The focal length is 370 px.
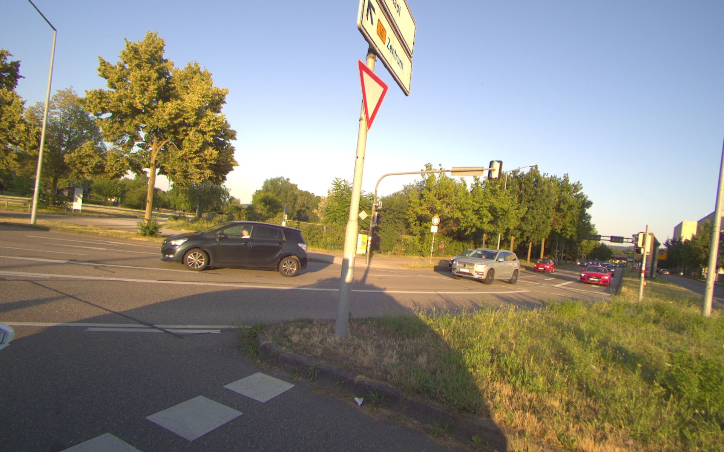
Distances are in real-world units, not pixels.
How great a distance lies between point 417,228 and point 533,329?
28117 millimetres

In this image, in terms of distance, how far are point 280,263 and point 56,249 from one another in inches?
275

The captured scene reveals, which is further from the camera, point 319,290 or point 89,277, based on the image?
point 319,290

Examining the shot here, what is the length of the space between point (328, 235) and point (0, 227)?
63.1 ft

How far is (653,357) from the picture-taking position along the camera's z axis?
18.8ft

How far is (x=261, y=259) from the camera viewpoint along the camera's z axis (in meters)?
11.5

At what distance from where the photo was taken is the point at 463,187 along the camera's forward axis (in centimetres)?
3334

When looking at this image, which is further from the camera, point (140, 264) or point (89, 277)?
point (140, 264)

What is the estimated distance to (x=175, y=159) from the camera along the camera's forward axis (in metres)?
19.3

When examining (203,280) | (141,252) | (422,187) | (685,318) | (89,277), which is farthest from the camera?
(422,187)

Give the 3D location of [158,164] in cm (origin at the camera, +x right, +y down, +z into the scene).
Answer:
(-1136, -384, 2056)

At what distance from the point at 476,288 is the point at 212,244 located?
10.5 meters

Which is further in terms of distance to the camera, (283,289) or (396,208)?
(396,208)

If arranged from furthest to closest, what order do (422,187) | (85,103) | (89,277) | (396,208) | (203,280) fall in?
(422,187) → (396,208) → (85,103) → (203,280) → (89,277)

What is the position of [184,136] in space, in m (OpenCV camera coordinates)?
(-9.14, -4.90, 18.97)

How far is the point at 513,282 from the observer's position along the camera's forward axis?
66.1 feet

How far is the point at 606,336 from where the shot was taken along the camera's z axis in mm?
6816

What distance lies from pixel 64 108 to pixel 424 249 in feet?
99.4

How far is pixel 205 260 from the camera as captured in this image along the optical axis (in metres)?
10.9

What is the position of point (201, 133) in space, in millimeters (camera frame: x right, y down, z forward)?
(-8542, -5204, 19628)

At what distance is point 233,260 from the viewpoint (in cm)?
1115

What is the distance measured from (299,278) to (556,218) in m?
53.4

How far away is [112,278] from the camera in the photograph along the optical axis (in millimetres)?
8068
